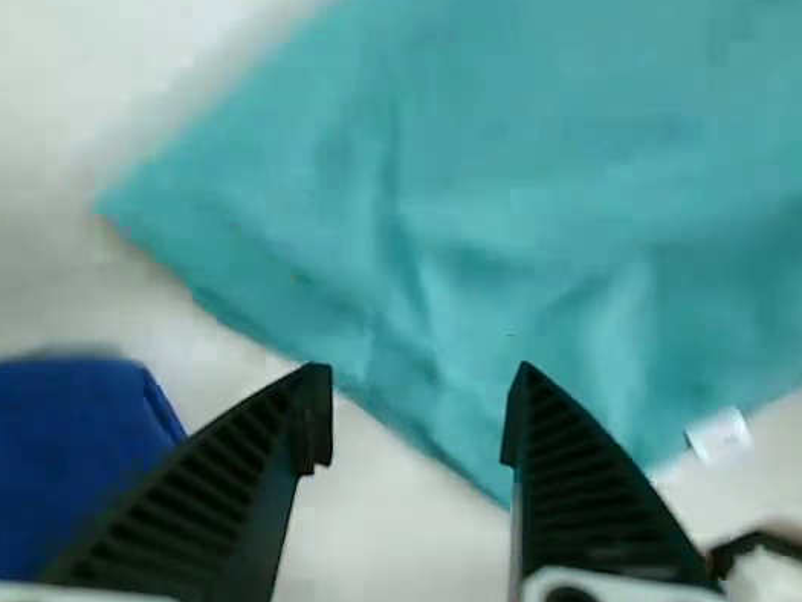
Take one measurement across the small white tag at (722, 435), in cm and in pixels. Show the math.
Physical size ~ 1.7 cm
Edge pixels: (692, 451), (746, 424)
Size in pixels = sqrt((746 - 692)**2 + (451 - 424)**2) = 60 px
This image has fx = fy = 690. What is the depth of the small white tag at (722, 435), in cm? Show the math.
Distance from the camera = focal length * physical size / size in pixels = 690 * 1.7 / 60 = 19.6 cm
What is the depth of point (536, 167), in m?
0.137
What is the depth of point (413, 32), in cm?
11.7
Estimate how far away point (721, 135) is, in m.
0.141
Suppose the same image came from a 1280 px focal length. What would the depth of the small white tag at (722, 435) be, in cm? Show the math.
Distance from the camera = focal length * physical size / size in pixels = 1280 * 1.7 / 60 = 36.3 cm
